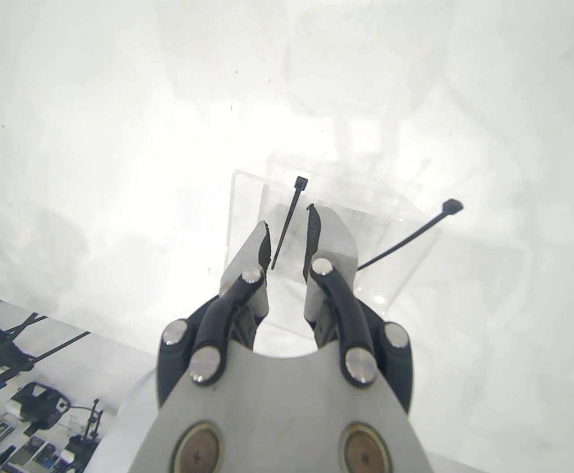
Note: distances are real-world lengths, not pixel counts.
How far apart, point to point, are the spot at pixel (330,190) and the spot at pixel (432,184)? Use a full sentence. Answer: Between the spot at pixel (330,190) and the spot at pixel (432,184), the distance is 2.2 inches.
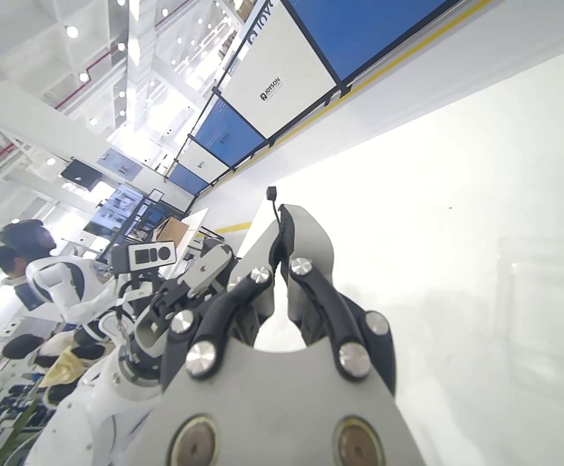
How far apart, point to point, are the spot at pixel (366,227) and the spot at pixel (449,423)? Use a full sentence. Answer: Between the spot at pixel (366,227) and the spot at pixel (449,423), the distance is 9.5 inches.
